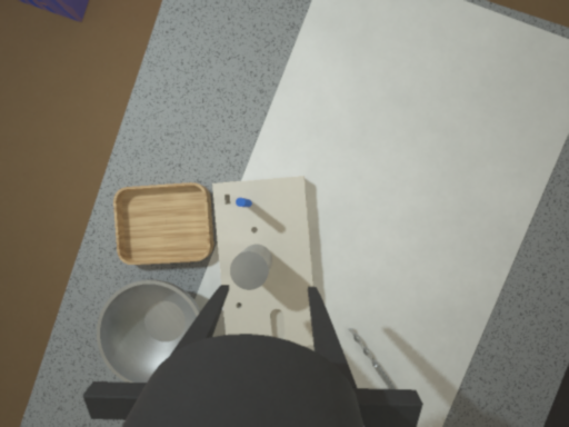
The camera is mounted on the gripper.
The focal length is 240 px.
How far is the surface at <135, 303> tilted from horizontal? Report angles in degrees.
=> approximately 34 deg
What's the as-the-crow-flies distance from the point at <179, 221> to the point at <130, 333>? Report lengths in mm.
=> approximately 120 millimetres
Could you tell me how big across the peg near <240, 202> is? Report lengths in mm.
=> approximately 8 millimetres
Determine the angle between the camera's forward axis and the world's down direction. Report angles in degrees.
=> approximately 2 deg
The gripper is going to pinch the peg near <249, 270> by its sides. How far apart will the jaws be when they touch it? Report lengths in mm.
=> approximately 31 millimetres
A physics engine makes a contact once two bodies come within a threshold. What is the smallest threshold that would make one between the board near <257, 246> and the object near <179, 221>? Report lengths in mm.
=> approximately 8 millimetres
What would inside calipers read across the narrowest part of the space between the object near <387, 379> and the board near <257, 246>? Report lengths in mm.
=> approximately 31 millimetres
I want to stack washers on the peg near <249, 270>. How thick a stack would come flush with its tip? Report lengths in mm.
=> approximately 40 millimetres
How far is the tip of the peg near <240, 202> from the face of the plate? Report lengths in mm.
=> approximately 34 millimetres
